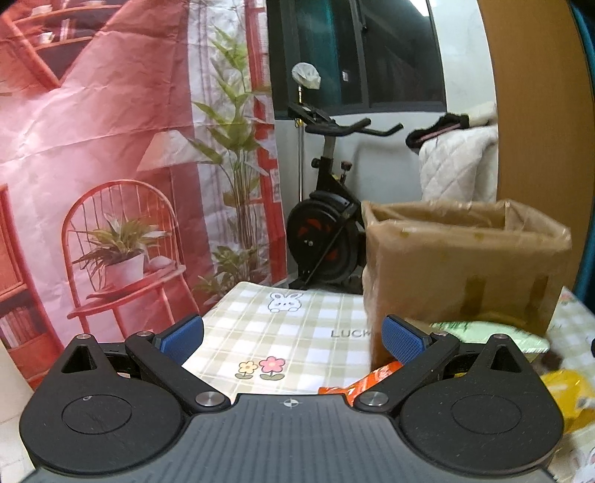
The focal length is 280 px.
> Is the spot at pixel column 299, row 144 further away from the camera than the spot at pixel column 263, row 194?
yes
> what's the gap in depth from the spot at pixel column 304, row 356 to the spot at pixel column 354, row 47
approximately 1.0 m
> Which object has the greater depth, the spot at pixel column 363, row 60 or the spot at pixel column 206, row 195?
the spot at pixel column 363, row 60
